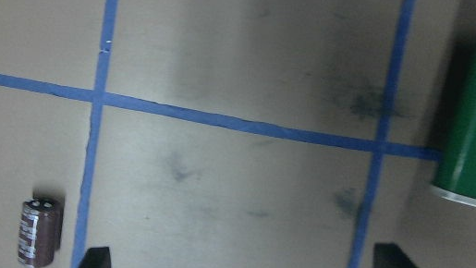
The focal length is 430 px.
Distance of the capacitor at (39, 240) from the gripper fingertips? Tell me briefly.
Around 251 mm to the capacitor at (39, 240).
